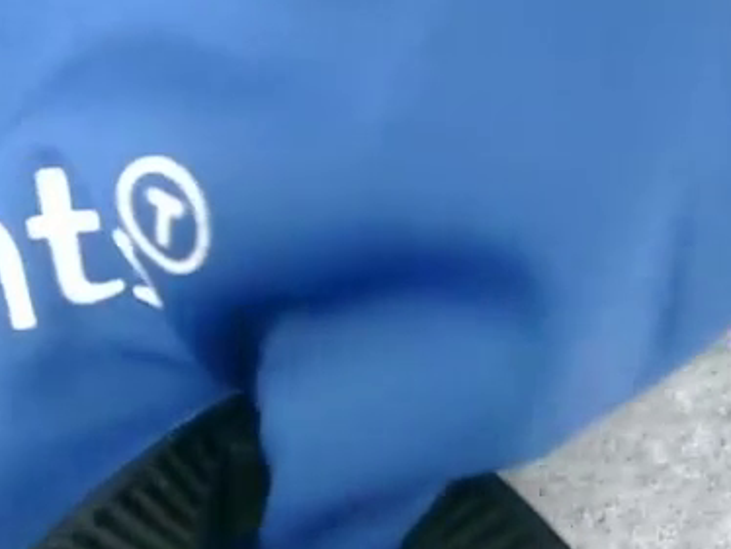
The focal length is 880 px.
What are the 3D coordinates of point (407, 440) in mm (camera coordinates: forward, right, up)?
(117, 6, -22)

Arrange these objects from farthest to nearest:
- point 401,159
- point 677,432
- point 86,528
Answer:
point 677,432 > point 401,159 > point 86,528

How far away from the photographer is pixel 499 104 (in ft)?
0.392

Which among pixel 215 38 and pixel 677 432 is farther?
pixel 677 432

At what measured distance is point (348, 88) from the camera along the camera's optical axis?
4.68 inches

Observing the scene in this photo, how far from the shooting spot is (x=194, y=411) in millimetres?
134

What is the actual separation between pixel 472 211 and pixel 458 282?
10mm

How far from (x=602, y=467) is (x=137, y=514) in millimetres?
83

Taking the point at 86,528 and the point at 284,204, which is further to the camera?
the point at 284,204

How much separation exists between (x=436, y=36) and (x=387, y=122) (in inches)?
0.51

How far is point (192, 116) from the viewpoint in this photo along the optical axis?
0.120 metres

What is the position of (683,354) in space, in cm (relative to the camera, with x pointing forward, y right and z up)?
(13.9, 5.0, -1.3)

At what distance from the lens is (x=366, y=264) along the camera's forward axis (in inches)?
4.85

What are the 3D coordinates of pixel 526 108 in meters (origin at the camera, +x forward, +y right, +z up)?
(0.120, 0.022, 0.023)

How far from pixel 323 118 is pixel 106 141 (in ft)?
0.098

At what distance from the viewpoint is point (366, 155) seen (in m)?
0.120

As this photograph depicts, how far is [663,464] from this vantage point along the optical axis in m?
0.150

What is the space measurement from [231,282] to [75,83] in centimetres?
3.4

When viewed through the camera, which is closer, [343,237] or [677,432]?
[343,237]

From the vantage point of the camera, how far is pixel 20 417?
0.132 metres

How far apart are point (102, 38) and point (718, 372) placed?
0.353 ft

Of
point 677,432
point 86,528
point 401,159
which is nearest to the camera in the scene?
point 86,528

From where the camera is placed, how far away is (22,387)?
131 mm
